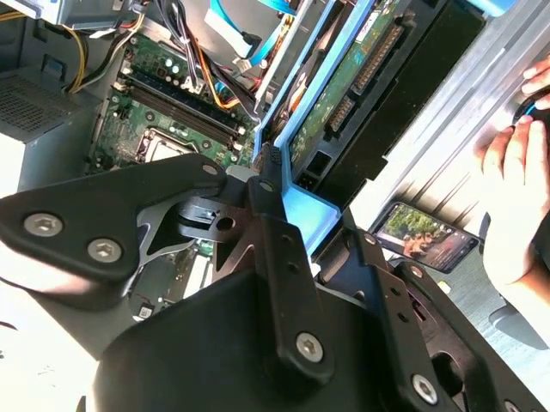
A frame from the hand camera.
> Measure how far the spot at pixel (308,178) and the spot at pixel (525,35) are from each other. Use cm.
I get 41.0 cm.
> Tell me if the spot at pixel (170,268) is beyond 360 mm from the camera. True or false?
true
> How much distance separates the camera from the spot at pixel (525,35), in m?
Somewhere near 0.381 m.
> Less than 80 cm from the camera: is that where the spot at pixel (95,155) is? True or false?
true
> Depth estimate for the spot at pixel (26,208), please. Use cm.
Roughly 6.7 cm.
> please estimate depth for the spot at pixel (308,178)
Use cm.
Approximately 13.2 cm.
